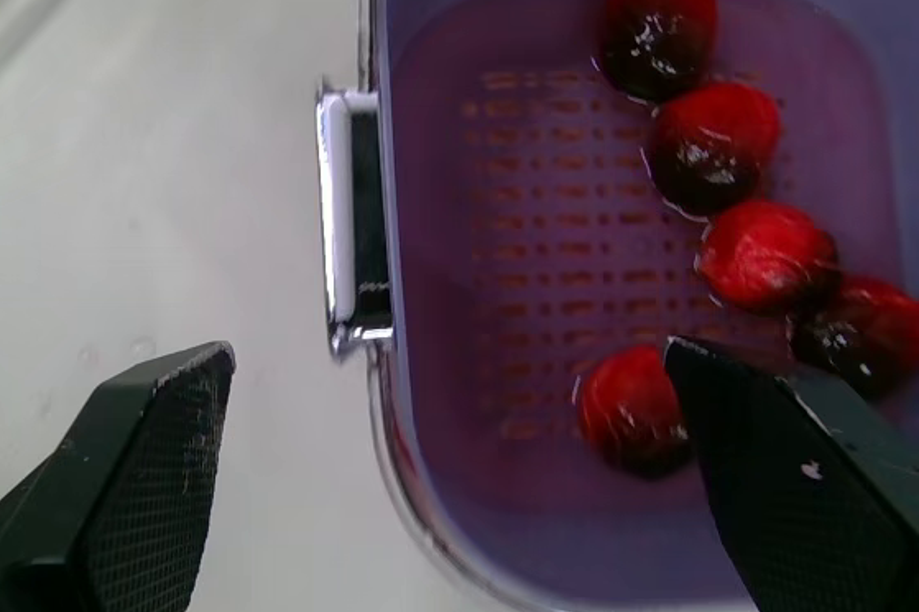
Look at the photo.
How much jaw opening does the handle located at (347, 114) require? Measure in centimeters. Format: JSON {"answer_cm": 1.1}
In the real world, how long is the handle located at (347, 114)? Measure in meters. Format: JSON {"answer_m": 0.045}
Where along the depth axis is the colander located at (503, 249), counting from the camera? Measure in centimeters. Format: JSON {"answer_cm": 17.6}
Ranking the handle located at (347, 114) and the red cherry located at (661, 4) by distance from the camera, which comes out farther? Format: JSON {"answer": "red cherry"}
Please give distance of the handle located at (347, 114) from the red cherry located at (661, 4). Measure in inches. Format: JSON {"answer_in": 3.6}
